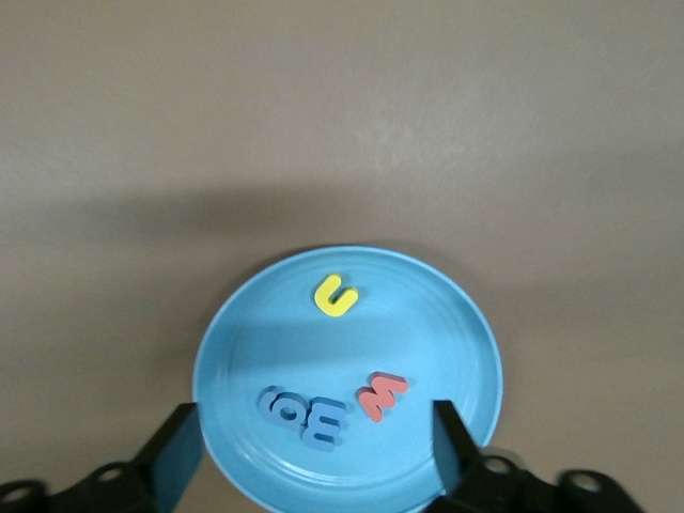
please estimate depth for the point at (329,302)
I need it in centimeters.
Approximately 26.2 cm.
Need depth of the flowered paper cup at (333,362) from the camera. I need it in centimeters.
I'd need a view that shows the flowered paper cup, and this one doesn't.
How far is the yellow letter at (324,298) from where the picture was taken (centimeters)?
Approximately 26.0 cm.
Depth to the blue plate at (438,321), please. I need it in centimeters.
Approximately 26.7 cm.
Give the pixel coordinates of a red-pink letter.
(382,394)
